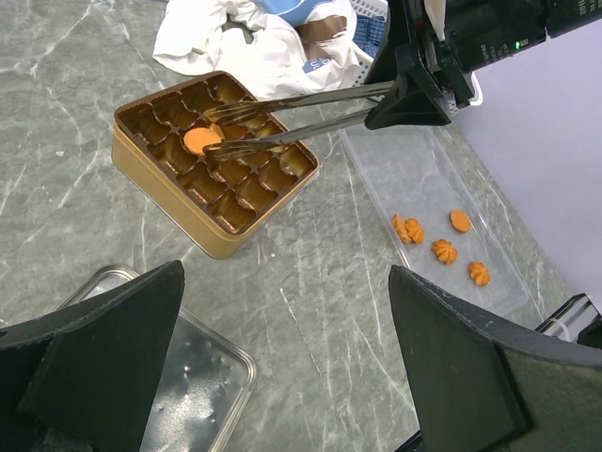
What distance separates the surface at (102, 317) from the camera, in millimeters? 90
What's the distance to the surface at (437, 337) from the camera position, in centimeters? 9.6
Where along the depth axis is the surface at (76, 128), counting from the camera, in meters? 0.411
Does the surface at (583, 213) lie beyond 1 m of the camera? No.
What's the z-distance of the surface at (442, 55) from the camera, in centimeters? 24.7
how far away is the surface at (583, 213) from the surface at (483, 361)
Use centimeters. 81.4
